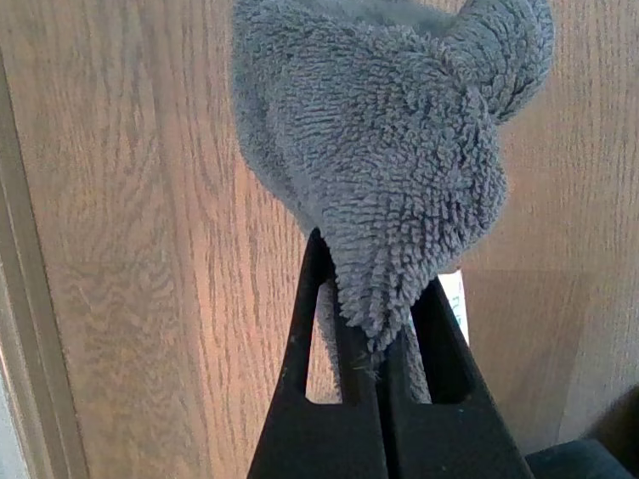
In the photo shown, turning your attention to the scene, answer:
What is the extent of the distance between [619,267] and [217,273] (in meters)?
0.364

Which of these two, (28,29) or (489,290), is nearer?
(28,29)

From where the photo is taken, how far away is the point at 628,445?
55.8 cm

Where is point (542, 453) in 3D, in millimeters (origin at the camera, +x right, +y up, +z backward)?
(215, -207, -525)

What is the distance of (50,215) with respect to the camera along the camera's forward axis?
1.581 ft

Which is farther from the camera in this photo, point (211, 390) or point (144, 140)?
point (211, 390)

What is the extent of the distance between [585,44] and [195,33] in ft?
0.990

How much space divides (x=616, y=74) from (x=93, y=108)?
41.8 cm

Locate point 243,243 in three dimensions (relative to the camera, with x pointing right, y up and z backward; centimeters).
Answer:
(-6.8, -0.4, -49.4)

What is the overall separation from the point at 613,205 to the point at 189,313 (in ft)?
1.285

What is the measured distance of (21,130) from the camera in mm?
456

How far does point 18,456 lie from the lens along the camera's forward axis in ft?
1.593

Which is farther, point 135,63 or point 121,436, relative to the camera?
point 121,436

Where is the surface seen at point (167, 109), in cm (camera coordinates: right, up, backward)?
(-12.3, 10.5, -45.1)

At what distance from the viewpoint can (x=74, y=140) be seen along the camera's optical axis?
459 millimetres

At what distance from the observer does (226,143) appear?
0.462 m

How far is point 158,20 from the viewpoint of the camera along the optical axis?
1.400ft

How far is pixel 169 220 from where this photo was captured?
1.594 ft

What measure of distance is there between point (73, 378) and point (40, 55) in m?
0.304

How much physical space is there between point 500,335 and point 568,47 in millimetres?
259

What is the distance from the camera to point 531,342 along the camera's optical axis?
0.529 m
